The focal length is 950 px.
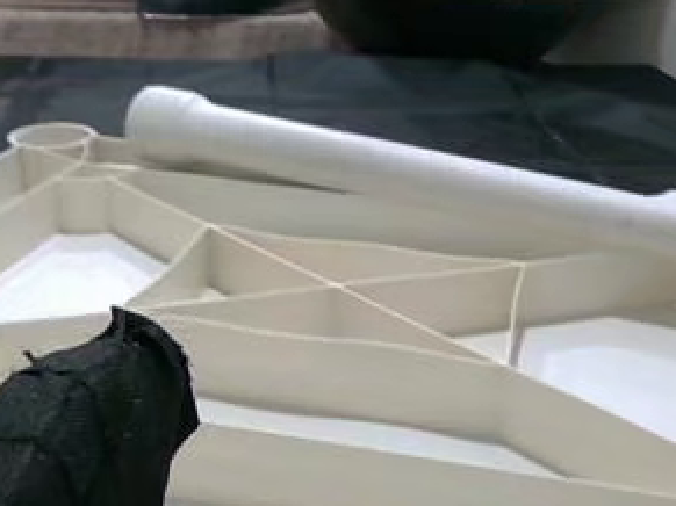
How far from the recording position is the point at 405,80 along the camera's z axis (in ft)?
3.006

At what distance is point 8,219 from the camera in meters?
0.527

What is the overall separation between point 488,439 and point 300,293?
0.355 ft

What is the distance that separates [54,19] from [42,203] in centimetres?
71.8

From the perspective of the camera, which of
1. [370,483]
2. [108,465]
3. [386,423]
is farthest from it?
[386,423]

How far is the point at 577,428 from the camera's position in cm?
34.8

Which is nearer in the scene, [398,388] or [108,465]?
[108,465]

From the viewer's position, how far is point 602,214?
48.0cm

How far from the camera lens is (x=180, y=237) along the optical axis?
52.3 cm

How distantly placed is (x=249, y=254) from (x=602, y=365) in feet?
0.598

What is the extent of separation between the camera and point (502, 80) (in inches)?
36.32

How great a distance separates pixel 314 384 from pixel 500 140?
433 mm

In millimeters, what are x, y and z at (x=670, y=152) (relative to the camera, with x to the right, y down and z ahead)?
(275, -84, 757)

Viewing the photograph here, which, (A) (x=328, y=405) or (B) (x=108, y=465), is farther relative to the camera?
(A) (x=328, y=405)

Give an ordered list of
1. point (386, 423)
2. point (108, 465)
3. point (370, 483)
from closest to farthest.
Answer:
1. point (108, 465)
2. point (370, 483)
3. point (386, 423)

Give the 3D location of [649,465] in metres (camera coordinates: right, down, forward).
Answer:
(0.110, 0.075, 0.327)

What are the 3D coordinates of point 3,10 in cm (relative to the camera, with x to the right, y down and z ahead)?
(-41.4, -30.3, 121.4)

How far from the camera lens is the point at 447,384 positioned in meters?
0.380

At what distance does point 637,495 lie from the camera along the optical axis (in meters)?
0.292

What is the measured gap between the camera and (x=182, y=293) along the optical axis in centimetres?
46.9

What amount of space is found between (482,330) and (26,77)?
0.612m

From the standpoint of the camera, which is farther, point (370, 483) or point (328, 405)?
point (328, 405)
